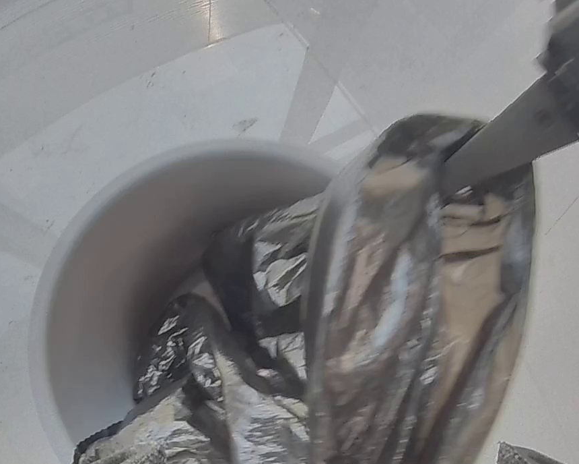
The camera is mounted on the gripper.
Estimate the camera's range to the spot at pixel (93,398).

0.173 m or so.

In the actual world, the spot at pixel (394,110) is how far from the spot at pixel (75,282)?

About 0.501 m.

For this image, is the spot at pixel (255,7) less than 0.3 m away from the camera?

No.

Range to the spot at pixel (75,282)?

Depth: 0.172 m.

